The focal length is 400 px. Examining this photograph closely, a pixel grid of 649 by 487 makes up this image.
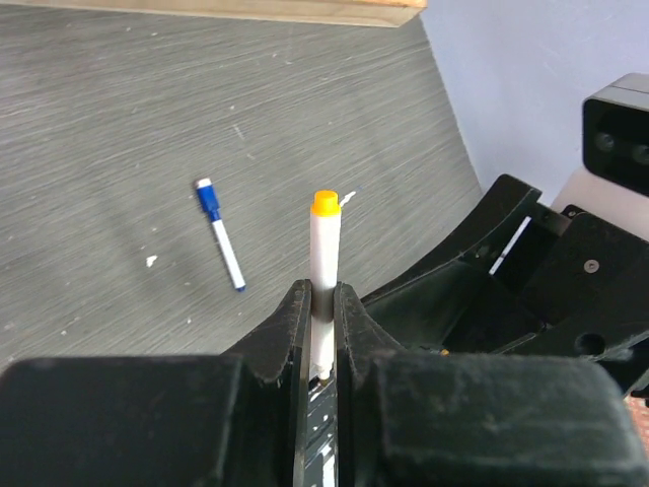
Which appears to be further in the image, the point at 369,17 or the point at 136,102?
the point at 369,17

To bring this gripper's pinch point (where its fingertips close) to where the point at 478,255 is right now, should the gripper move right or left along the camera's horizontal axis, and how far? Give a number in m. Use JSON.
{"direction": "right", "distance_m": 0.077}

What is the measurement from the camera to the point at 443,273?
19.0 cm

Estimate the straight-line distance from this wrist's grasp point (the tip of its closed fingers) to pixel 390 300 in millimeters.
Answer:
50

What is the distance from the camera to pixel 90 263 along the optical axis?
0.31 meters

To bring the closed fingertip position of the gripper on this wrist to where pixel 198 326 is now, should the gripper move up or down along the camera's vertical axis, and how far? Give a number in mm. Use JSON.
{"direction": "down", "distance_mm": 56}

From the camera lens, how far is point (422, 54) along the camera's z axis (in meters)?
0.60

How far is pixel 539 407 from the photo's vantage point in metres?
0.03

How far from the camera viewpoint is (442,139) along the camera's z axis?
0.61 metres

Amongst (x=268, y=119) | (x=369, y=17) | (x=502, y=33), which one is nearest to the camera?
(x=268, y=119)

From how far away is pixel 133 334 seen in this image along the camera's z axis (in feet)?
1.07

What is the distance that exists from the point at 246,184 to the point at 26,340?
0.728 feet

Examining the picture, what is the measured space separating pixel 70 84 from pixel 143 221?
0.394ft

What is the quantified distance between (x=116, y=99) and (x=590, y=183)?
1.141 feet

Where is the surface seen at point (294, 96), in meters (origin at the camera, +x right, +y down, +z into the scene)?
(-0.034, -0.166, 0.445)

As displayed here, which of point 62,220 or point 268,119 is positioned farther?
point 268,119

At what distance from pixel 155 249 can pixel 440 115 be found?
46.9 centimetres

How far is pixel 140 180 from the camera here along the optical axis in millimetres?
339

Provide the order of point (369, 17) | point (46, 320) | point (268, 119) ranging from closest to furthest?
point (46, 320) → point (268, 119) → point (369, 17)

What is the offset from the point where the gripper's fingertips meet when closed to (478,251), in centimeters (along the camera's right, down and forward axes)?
(7.6, -1.4, 4.2)

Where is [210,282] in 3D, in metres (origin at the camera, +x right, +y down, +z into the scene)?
(-0.106, 0.035, 0.370)

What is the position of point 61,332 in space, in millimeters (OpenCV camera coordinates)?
(-198, 66, 296)

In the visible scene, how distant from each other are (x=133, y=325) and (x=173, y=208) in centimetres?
10.5

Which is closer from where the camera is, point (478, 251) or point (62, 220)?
point (478, 251)

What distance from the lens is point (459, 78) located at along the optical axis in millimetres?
641

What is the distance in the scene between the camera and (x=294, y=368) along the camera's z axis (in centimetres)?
7.4

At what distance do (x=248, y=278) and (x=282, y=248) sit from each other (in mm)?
50
